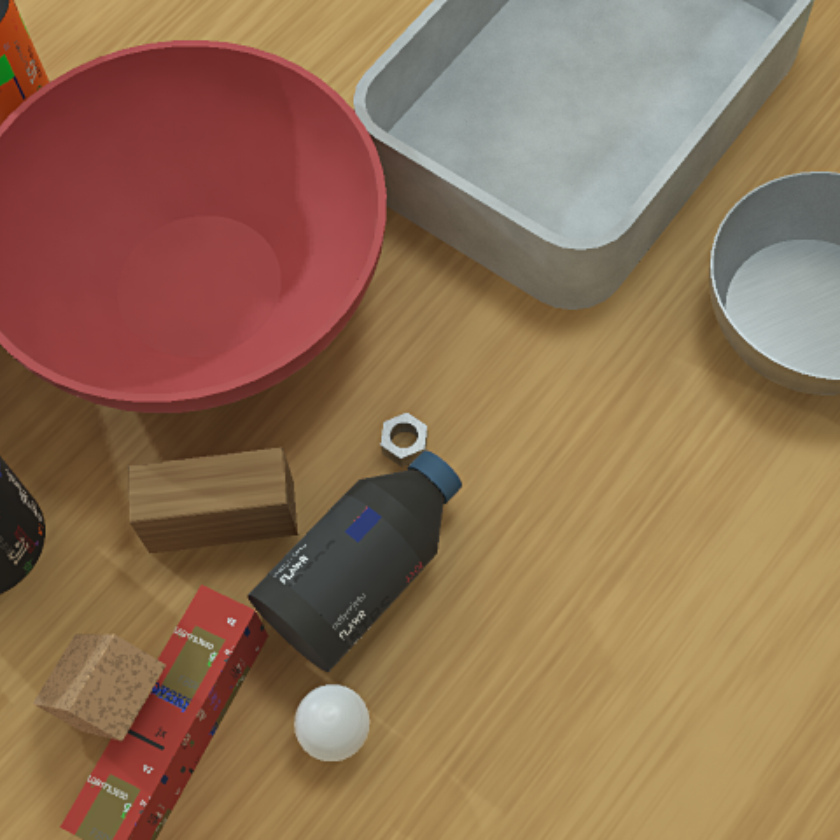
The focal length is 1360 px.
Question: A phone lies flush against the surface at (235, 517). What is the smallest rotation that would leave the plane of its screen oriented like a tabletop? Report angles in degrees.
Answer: 88 deg

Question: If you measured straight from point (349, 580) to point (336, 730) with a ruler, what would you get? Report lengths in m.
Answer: 0.077 m

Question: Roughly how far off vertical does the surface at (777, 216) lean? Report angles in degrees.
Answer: 22 deg

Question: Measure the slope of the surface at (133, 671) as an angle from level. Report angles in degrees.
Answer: 33 deg

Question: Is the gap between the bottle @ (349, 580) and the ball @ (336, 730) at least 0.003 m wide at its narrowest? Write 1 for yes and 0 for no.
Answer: 1

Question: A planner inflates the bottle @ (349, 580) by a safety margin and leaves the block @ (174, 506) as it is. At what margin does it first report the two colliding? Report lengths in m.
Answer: 0.015 m

